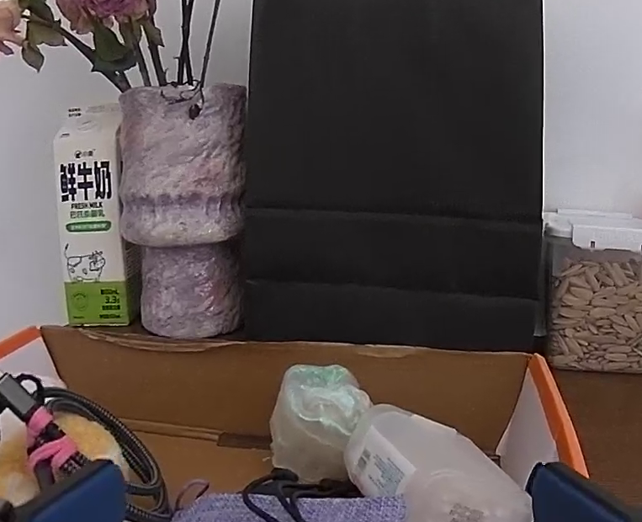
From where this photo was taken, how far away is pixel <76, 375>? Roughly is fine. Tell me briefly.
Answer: Roughly 41 cm.
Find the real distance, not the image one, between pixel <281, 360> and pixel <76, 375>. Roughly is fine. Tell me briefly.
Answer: Straight line: 15 cm.
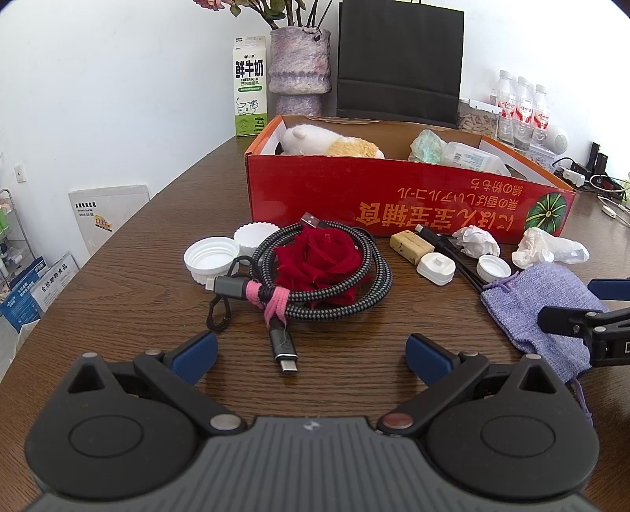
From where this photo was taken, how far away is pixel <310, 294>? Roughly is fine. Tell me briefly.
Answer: Roughly 16 cm.
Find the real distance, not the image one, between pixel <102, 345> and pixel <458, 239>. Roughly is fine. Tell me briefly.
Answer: Straight line: 28 cm.
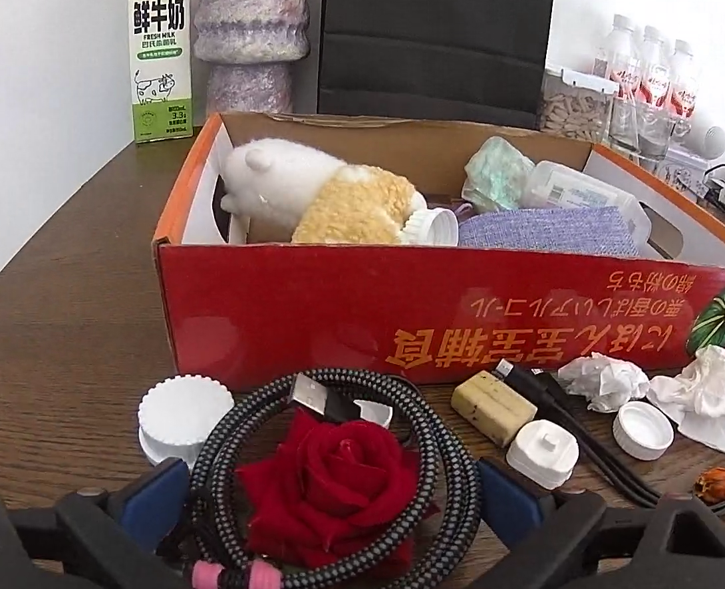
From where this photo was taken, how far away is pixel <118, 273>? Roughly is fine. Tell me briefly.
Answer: Roughly 29 cm.
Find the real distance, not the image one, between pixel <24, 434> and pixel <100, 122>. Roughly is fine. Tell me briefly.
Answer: Straight line: 59 cm.
